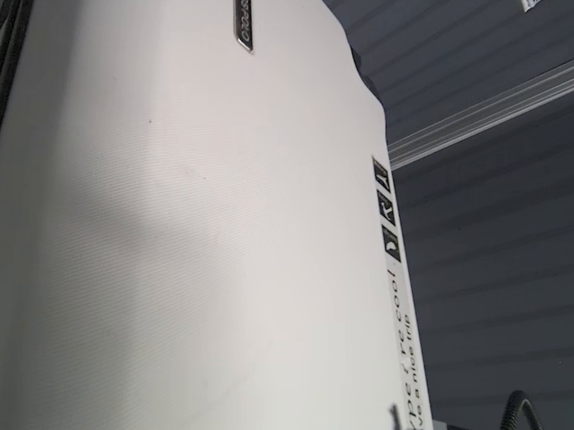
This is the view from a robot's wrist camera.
In camera coordinates, the spot at pixel x=104, y=304 has a depth of 12.8 cm.
Looking through the camera, the spot at pixel x=451, y=412 is about 82.0 cm away.
The distance between the lens and the spot at pixel x=65, y=37 is 15.6 cm.
From the lens, the spot at pixel x=237, y=348 is about 16.3 cm away.
The spot at pixel x=451, y=412 and the spot at pixel x=237, y=348 sit about 77.2 cm from each other.
The spot at pixel x=322, y=400 is at a depth of 20.0 cm.
